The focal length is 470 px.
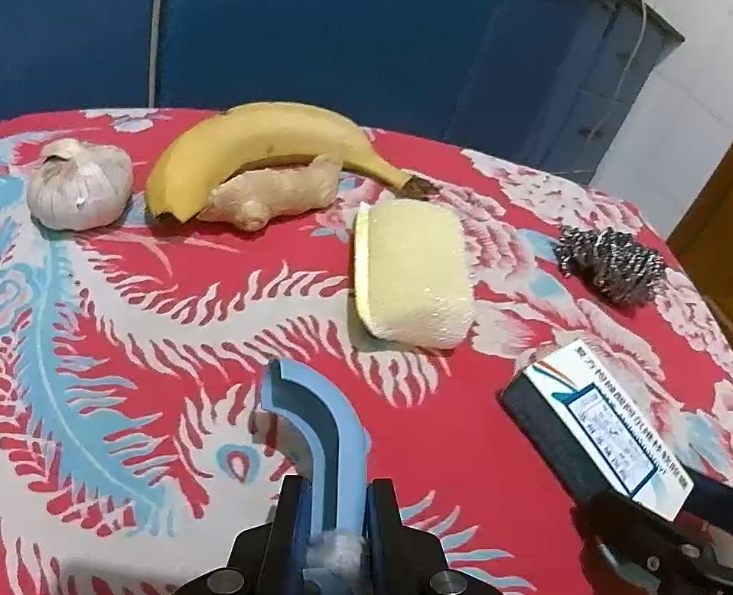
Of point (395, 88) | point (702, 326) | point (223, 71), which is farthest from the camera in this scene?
point (395, 88)

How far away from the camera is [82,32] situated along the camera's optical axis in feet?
1.042

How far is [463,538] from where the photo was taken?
142 mm

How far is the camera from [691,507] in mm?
158

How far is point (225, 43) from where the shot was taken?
421mm

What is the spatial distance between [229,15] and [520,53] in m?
0.507

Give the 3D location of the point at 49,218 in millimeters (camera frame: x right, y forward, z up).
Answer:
(-144, 181, 42)

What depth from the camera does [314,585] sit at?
90 mm

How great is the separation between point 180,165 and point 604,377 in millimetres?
214

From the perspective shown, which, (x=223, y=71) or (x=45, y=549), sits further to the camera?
(x=223, y=71)

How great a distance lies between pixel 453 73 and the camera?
2.124 feet

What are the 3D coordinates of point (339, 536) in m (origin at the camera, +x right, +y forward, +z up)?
(-0.006, 0.098, -0.054)

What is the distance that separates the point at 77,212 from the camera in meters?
0.182

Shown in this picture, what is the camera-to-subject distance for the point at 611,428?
16.8 centimetres

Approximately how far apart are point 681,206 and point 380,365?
4.292 ft

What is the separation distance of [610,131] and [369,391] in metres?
1.284

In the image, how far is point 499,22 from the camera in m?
0.617

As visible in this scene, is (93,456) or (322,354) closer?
(93,456)

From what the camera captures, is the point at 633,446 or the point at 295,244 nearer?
the point at 633,446

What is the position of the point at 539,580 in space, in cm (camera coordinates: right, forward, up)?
(6.3, 13.6, -9.6)

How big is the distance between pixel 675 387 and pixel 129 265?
0.297 m

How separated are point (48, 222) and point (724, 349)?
440 millimetres

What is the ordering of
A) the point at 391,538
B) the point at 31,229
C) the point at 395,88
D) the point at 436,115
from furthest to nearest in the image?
the point at 436,115
the point at 395,88
the point at 31,229
the point at 391,538
